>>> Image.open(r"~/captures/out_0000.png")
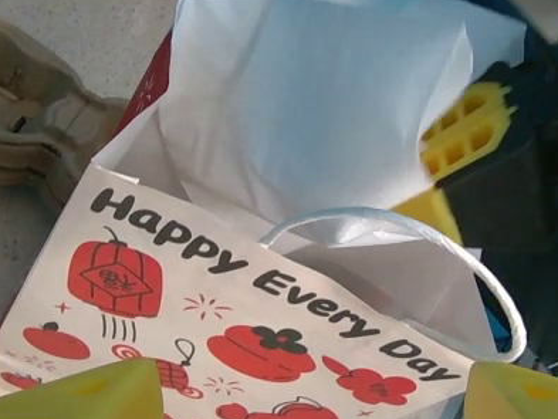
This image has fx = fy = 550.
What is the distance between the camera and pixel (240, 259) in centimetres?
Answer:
roughly 23.1 cm
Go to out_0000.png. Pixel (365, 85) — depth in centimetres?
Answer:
roughly 22.3 cm
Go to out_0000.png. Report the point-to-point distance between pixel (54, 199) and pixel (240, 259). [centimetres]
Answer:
roughly 24.5 cm
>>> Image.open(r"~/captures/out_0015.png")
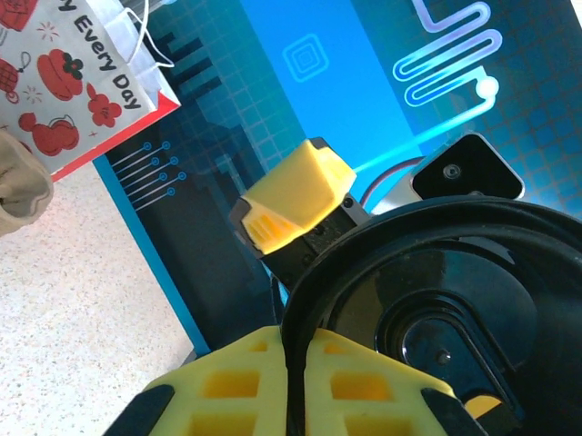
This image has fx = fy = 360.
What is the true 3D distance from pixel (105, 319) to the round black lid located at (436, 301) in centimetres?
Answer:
roughly 58.3 cm
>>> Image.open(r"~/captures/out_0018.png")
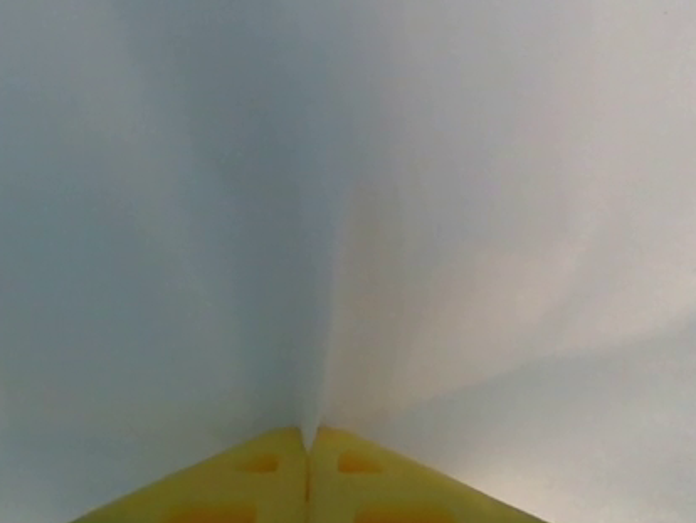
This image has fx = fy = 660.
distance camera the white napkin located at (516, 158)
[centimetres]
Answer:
roughly 9.8 cm
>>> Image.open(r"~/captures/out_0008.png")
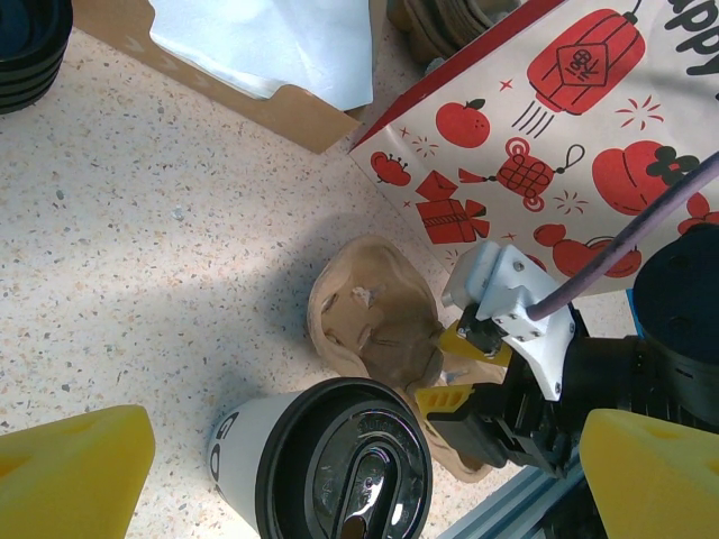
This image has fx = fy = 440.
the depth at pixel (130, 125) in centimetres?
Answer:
roughly 27.3 cm
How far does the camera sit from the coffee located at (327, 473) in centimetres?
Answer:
roughly 17.3 cm
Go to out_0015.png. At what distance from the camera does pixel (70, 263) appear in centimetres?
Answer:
roughly 54.6 cm
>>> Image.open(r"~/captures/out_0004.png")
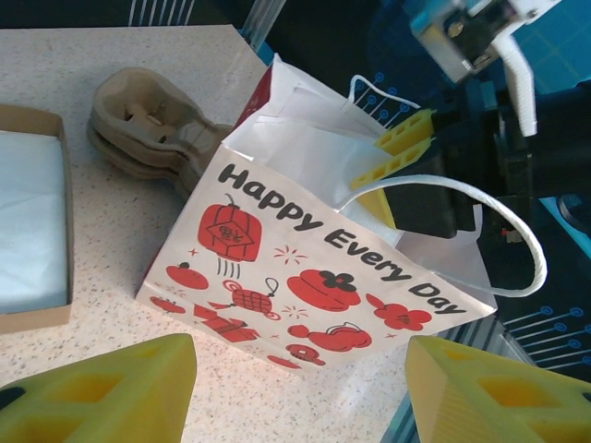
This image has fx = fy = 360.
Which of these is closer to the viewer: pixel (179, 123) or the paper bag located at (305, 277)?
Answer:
the paper bag located at (305, 277)
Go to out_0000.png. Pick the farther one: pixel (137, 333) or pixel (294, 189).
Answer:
pixel (137, 333)
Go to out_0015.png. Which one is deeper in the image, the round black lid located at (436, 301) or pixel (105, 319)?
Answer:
pixel (105, 319)
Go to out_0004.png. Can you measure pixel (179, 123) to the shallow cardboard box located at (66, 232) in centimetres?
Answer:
roughly 17.9 cm
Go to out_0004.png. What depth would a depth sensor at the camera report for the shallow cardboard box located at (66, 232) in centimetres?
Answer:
roughly 34.0 cm
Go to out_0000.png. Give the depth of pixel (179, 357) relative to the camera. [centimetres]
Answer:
roughly 30.4 cm
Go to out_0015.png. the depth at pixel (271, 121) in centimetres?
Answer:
roughly 72.8 cm
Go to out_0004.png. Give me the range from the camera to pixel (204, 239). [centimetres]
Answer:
roughly 25.7 cm
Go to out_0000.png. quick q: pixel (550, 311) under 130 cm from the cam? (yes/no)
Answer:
yes
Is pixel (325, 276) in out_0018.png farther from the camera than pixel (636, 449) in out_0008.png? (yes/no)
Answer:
yes
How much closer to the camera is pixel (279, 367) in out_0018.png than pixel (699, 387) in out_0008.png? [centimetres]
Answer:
5.9 cm
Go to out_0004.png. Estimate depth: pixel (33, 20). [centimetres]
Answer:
roughly 47.2 cm
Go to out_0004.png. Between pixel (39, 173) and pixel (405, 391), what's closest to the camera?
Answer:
pixel (39, 173)
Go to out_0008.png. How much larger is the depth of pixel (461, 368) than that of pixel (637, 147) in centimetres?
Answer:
roughly 11.6 cm
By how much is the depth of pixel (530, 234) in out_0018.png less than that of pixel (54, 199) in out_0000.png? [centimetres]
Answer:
32.2 cm
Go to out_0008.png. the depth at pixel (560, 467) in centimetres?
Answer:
roughly 24.5 cm
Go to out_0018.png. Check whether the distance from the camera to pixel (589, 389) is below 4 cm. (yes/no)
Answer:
no
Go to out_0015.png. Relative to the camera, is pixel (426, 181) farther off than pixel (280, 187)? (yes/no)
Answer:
yes
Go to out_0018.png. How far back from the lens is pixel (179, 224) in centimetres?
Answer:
roughly 9.3 cm
